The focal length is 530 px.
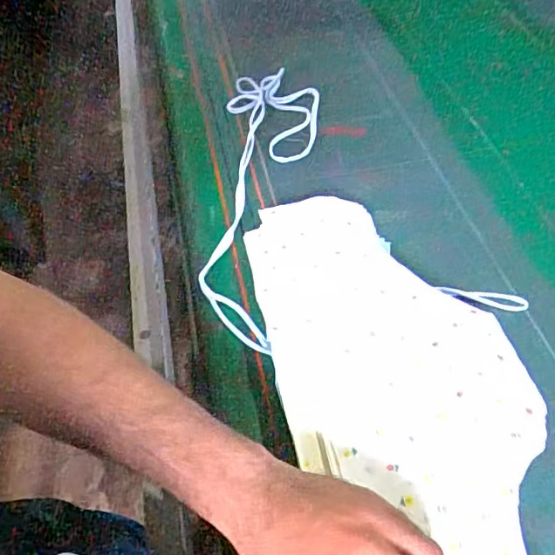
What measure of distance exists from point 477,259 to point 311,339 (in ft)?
0.867

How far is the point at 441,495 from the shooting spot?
398 mm

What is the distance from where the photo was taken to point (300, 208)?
59.3cm

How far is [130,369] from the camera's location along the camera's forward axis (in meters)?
0.371

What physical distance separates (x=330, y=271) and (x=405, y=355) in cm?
11.2

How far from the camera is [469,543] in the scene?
376mm

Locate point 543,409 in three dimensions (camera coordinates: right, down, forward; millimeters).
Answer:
(229, 114, 457)

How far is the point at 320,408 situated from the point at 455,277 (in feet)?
0.891

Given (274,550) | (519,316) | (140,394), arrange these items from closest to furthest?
1. (274,550)
2. (140,394)
3. (519,316)

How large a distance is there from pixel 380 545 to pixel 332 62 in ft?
2.323

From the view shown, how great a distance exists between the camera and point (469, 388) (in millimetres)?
457

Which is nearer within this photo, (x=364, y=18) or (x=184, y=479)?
(x=184, y=479)

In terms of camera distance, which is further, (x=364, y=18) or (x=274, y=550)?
(x=364, y=18)

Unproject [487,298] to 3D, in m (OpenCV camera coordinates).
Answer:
(0.229, 0.023, 0.579)

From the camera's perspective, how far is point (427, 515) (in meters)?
0.390

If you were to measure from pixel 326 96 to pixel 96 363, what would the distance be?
635 millimetres

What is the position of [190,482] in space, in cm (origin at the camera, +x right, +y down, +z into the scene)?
(-5.7, 13.5, 35.1)

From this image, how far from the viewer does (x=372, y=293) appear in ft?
1.678

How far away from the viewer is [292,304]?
1.689 feet

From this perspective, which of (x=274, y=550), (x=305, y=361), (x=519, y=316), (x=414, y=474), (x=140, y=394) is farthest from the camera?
(x=519, y=316)

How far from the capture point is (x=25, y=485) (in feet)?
1.272

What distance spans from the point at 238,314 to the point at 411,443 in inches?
9.14

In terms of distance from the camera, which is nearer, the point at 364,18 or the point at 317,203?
the point at 317,203
